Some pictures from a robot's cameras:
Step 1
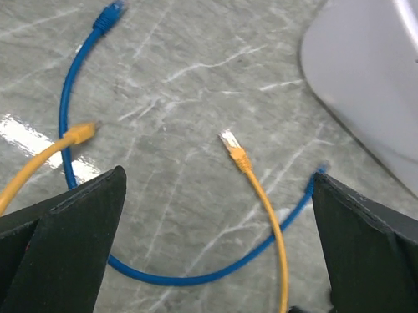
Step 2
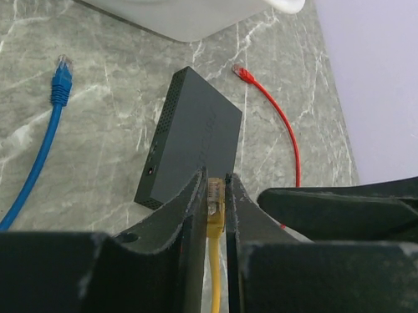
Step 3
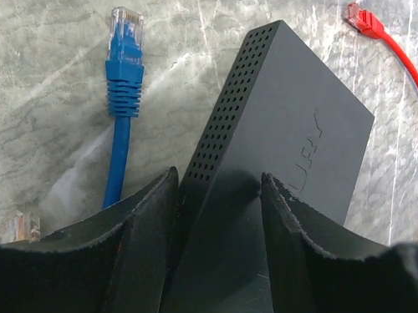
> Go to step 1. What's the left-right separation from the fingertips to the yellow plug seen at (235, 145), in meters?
right: 0.008
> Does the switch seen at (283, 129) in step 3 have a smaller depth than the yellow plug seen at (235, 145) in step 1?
Yes
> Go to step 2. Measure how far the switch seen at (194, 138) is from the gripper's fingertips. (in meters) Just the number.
0.200
